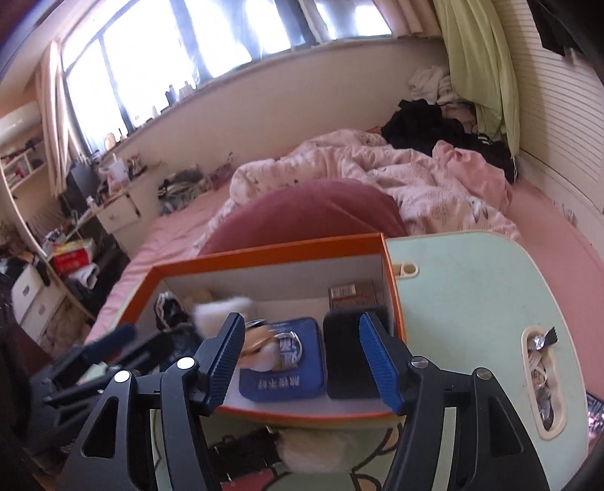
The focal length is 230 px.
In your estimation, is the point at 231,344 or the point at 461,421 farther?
the point at 231,344

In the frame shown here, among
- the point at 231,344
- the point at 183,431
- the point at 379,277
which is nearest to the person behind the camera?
the point at 183,431

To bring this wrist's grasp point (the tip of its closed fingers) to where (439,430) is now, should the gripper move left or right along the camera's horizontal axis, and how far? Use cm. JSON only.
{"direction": "right", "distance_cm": 3.0}

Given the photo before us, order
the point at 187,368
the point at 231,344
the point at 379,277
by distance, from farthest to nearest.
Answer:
the point at 379,277, the point at 231,344, the point at 187,368

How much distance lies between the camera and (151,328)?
0.22 meters

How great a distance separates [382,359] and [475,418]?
0.132 ft

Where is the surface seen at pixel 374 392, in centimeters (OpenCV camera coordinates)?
(4.8, 10.2, 14.4)

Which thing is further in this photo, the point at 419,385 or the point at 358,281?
the point at 358,281

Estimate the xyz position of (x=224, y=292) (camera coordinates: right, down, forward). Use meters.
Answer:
(-0.098, 0.046, 0.257)

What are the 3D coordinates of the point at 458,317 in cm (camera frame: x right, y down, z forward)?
(15.3, 6.6, 19.8)

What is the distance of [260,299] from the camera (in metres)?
0.26

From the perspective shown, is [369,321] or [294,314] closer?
[369,321]

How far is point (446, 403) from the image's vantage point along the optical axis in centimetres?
5.3

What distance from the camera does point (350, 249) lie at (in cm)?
21.2

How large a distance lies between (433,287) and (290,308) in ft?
0.53

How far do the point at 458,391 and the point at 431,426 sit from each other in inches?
0.81

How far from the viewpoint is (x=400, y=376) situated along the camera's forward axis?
0.06 meters

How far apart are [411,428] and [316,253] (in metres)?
0.18

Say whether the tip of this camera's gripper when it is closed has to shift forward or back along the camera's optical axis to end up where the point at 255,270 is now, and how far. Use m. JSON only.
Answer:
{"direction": "forward", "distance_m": 0.106}

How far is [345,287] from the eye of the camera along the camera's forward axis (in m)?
0.23

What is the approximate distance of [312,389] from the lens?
6.23 inches

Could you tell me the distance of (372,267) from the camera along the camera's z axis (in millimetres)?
219

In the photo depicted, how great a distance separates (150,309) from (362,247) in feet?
0.81

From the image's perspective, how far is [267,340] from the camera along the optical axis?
0.18 m

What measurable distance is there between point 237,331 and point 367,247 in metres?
0.15

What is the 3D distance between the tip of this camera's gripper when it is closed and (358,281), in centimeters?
11.0

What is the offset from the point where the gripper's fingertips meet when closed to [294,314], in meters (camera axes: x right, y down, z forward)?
(-0.017, 0.028, 0.109)
